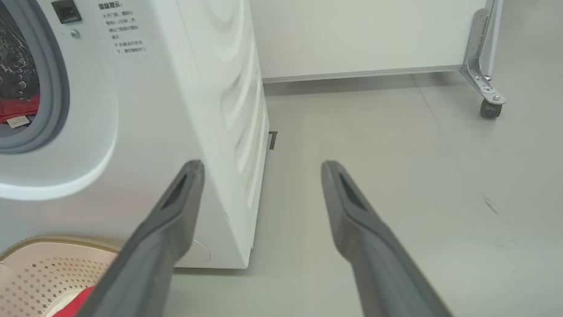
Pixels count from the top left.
- What's the camera depth reading for the spot at [113, 32]?
A: 24.6cm B: 13.5cm
- A
- Checking: how far is the spot at [331, 271] from my camera right now?
A: 26.8cm B: 51.6cm
- B
- Find the depth of the spot at [100, 0].
A: 23.0cm B: 35.7cm C: 55.2cm
- A
- depth check: the grey seal seen at [52, 100] beyond the basket seen at [30, 276]?
A: Yes B: No
- B
